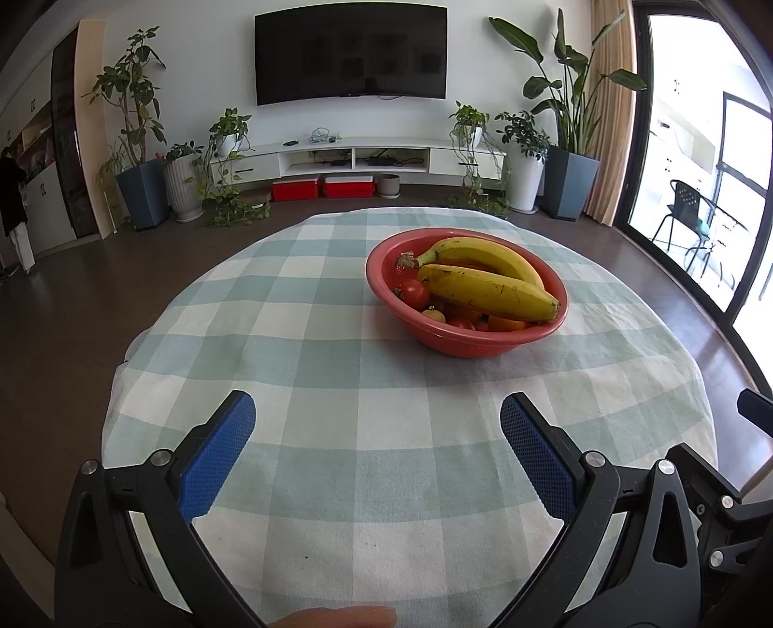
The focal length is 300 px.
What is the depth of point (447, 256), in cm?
31.0
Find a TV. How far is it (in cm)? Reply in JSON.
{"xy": [291, 64], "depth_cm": 145.7}
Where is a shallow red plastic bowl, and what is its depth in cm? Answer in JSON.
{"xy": [417, 240], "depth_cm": 33.1}
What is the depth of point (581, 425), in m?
0.193
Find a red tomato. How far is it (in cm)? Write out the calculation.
Position in the image: (411, 291)
Edge pixels: (401, 282), (427, 305)
Span in the image = √((427 - 401)² + (305 - 282)²) = 35 px
True span ≈ 3.0 cm
Distance = focal length × true span / span in the image = 300 × 3.0 / 35 = 25.7 cm
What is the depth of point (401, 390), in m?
0.233
